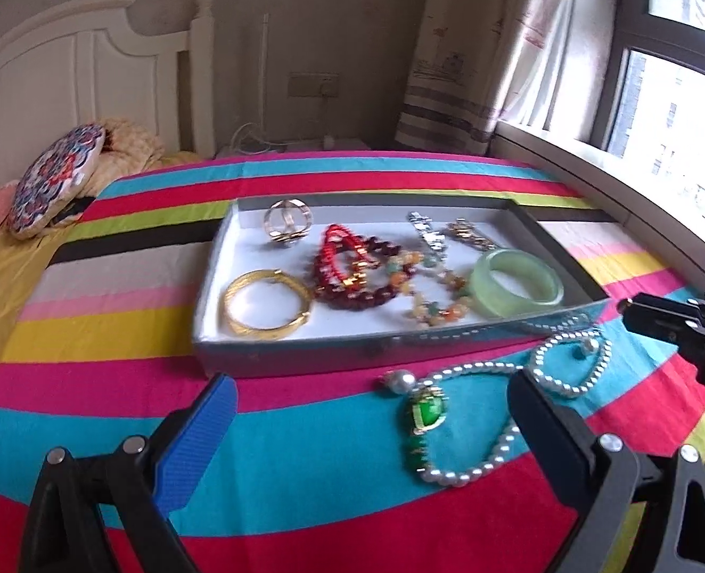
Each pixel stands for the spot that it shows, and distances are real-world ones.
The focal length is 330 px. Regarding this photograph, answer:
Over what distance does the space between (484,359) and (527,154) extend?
628mm

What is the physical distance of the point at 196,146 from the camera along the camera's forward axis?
0.95m

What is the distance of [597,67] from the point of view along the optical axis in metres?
0.61

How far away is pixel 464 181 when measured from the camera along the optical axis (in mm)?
448

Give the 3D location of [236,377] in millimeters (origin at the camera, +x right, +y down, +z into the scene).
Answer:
(-66, 51, 173)

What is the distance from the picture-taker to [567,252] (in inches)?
9.82

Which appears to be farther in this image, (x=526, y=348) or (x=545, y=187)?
(x=545, y=187)

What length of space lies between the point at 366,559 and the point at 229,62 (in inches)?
46.88

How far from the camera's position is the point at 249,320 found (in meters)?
0.21

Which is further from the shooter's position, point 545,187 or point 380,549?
point 545,187

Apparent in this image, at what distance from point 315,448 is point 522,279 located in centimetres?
21.7

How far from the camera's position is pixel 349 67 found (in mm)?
954

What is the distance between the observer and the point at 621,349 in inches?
7.95

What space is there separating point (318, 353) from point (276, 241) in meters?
0.13

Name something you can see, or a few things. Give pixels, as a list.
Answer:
- round patterned cushion (57, 180)

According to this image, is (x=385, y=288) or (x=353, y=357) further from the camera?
(x=385, y=288)

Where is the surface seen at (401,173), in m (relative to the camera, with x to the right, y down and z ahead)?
(0.069, -0.160, 0.445)

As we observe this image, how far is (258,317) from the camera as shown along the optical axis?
0.686 feet
